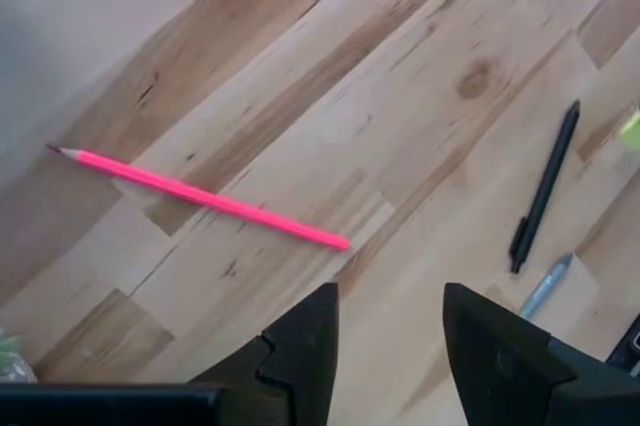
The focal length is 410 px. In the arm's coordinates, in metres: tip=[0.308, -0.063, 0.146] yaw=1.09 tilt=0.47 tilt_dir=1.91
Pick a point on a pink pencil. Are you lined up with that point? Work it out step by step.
Pink pencil: pixel (205, 197)
Where the gripper would land: (293, 260)
Offset right in the image ≈ -0.053 m
Offset up in the image ≈ 0.039 m
Image right, in the arm's axes = (cos(yaw), sin(yaw)) = (cos(1.09), sin(1.09)) = (0.462, 0.887)
Image up, in the arm's axes = (-sin(yaw), cos(yaw)) = (-0.887, 0.462)
Move = offset right * image right + offset up * image up = -0.053 * (0.462, 0.887) + 0.039 * (-0.887, 0.462) = (-0.059, -0.029) m
New position = tip + move = (0.308, -0.063) + (-0.059, -0.029) = (0.249, -0.092) m
Length of the move = sqrt((-0.059)^2 + (-0.029)^2) = 0.066 m
Lined up (within 0.02 m)? 0.066 >= 0.02, so no
